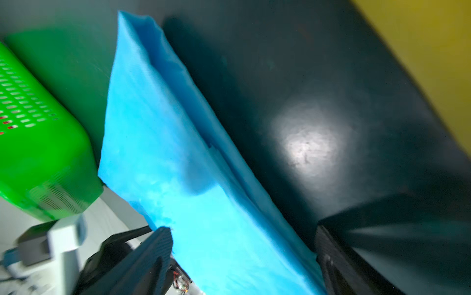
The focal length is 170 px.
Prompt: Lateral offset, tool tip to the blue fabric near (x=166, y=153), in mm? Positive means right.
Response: -47

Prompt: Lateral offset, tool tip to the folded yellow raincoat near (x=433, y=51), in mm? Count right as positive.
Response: 47

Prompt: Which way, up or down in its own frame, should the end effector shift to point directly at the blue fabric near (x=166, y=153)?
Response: up

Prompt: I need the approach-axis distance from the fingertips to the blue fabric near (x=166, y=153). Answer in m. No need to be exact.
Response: 0.02

